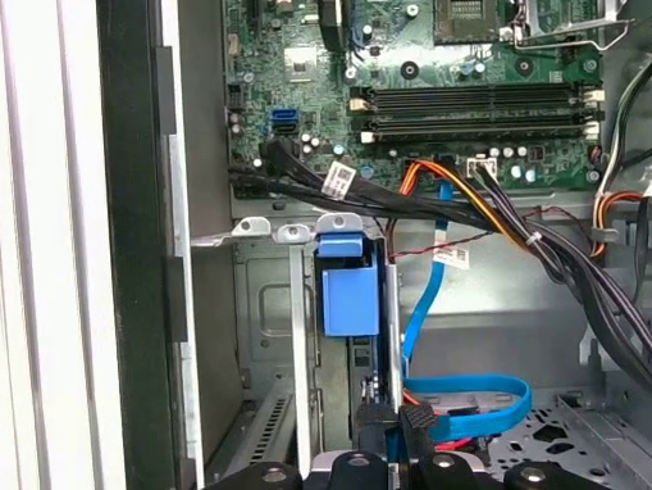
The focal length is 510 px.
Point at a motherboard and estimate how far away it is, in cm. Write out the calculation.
Location: (375, 53)
Endpoints: (226, 54), (598, 54)
Size in the image = 598 − 226 = 372 px
Physical size ≈ 24.5 cm
Distance from the camera = focal length × physical size ÷ size in the image = 510 × 24.5 ÷ 372 = 33.6 cm
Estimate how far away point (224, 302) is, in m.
0.322
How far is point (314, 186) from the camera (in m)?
0.275
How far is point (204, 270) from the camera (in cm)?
28.2
